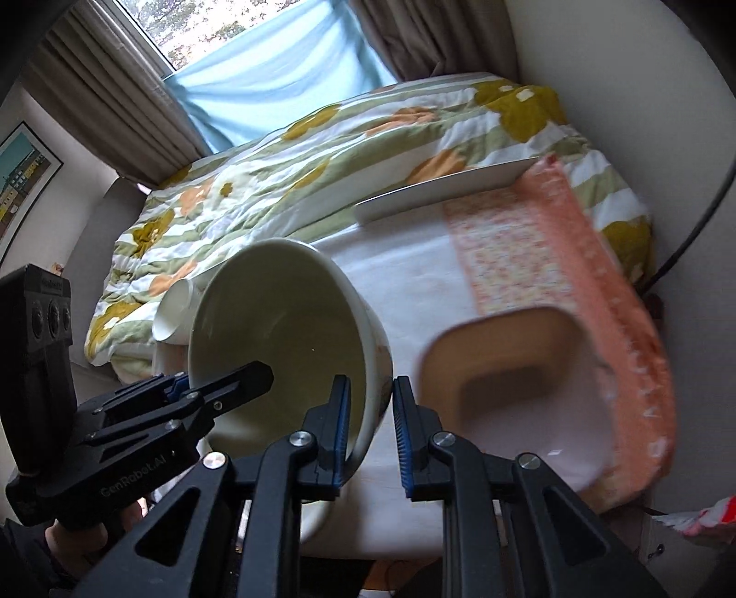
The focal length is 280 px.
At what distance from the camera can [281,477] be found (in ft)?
0.196

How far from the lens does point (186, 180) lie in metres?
1.142

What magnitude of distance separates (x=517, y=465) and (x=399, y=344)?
0.226m

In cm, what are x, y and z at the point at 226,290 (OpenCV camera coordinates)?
(-7.3, -1.2, 13.2)

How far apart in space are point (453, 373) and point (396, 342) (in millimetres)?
74

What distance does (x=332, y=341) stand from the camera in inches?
6.00

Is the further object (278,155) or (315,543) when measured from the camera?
(278,155)

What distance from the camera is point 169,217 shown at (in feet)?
3.299

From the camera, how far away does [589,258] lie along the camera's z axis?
22.7 cm

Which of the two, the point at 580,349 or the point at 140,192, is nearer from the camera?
the point at 580,349

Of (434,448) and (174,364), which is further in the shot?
(174,364)

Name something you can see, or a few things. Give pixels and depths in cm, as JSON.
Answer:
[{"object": "tan square dish", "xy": [511, 364], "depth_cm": 23.4}, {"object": "flowered quilt", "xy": [322, 152], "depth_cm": 81.6}]

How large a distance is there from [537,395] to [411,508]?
155 mm

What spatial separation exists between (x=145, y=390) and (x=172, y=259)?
1.003 metres

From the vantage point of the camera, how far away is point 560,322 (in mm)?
186

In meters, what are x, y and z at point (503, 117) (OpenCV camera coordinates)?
(0.356, -0.517, 0.546)

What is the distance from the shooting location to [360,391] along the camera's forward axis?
0.145m

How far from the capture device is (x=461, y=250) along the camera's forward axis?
1.006ft
